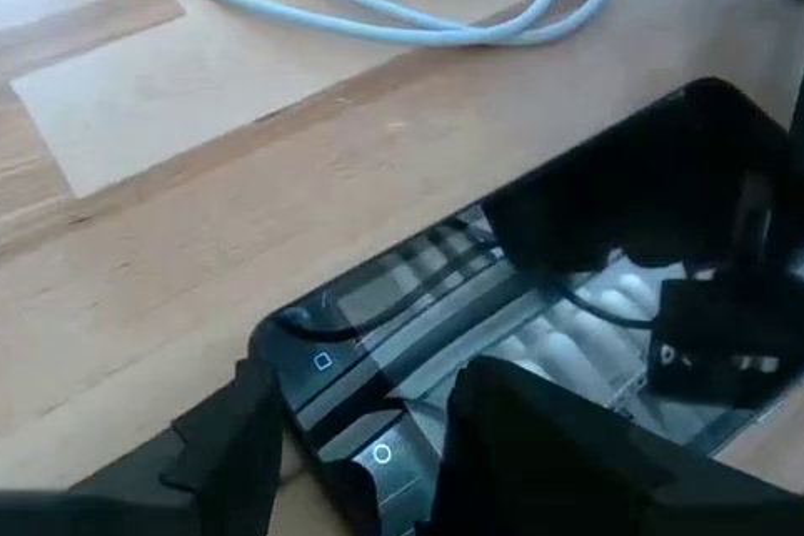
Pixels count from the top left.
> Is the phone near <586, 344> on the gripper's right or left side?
right
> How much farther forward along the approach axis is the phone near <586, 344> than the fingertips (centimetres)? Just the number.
2
